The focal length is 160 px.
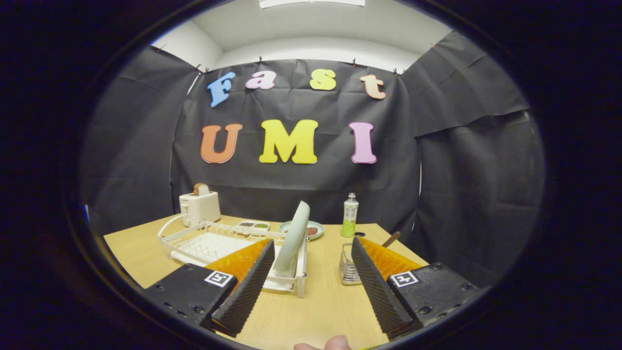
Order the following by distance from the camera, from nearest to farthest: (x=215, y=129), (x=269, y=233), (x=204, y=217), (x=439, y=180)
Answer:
(x=269, y=233) < (x=204, y=217) < (x=439, y=180) < (x=215, y=129)

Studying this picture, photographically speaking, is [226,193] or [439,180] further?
[226,193]

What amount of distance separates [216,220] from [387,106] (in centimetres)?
140.4

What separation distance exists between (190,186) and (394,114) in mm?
1595

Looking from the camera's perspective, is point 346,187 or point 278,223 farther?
point 346,187

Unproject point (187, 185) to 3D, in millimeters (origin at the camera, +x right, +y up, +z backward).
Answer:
(-914, -59, -840)

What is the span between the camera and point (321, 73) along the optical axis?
0.96 meters

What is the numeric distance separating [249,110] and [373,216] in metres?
1.17

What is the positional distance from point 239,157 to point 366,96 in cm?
101.1

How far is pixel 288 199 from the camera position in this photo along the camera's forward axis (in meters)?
0.92

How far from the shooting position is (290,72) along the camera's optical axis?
93.0 centimetres

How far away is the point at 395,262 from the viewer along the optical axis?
8.6 cm

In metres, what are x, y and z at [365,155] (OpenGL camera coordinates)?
(0.317, 0.166, -0.949)

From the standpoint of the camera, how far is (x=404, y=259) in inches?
3.38

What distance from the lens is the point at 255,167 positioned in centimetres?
91.3

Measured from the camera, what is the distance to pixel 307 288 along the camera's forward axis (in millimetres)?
272

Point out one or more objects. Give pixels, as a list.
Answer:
- white wire dish rack [214, 240]

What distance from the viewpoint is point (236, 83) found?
88.7cm
